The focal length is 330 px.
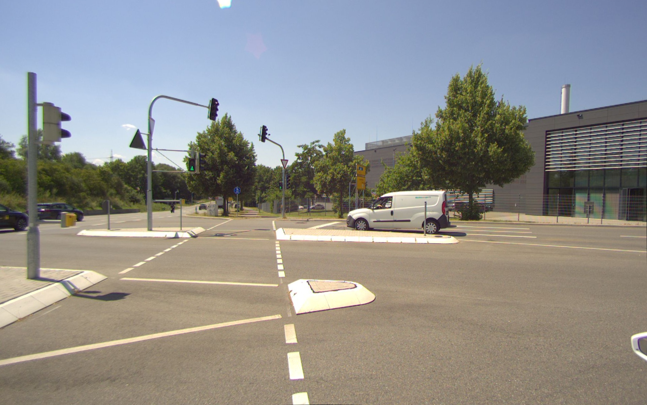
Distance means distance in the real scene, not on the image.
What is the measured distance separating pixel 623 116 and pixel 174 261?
4464 cm

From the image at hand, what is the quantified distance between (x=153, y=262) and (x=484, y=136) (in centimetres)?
1934

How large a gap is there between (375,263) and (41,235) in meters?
12.8

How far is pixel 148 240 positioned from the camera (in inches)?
440

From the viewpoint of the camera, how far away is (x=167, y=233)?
12.7 m

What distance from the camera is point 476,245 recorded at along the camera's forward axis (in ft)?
34.8

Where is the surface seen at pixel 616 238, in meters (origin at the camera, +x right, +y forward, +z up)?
(10.46, 11.93, -1.16)

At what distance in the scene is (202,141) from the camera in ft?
123

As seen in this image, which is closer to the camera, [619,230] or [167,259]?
[167,259]

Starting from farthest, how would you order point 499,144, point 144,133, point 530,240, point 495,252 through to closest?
point 499,144 > point 144,133 > point 530,240 > point 495,252

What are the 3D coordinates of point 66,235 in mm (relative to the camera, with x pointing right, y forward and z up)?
(-9647, 12324, -1101)

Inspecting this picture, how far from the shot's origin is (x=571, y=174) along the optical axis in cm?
3891

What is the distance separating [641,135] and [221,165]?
44.9 meters

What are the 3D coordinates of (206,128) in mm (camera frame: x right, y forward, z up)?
(-13662, 38044, 8420)

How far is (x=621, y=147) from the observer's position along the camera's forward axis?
34.7 meters

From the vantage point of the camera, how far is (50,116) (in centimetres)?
528

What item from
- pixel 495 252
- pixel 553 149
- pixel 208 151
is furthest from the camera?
pixel 553 149

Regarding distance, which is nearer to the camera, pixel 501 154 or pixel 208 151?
pixel 501 154

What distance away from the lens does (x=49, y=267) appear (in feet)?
20.1

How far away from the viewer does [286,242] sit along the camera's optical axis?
10.9 metres

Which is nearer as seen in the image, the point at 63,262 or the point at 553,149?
the point at 63,262

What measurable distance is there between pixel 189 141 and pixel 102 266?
34.1 metres

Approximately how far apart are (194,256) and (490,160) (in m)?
17.8
